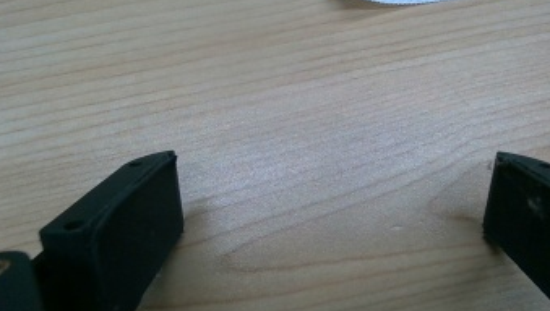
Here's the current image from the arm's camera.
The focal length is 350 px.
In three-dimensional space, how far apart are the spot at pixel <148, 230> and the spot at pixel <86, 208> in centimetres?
1.4 centimeters.
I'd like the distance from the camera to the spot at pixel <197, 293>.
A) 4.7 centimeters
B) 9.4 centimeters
B
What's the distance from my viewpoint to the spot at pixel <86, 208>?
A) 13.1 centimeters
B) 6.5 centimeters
B
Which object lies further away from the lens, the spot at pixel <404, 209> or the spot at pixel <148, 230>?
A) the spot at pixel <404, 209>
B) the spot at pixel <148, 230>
A
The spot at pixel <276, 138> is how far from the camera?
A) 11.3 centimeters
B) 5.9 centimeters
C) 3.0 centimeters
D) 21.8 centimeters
A
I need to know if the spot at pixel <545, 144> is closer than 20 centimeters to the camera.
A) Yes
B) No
A
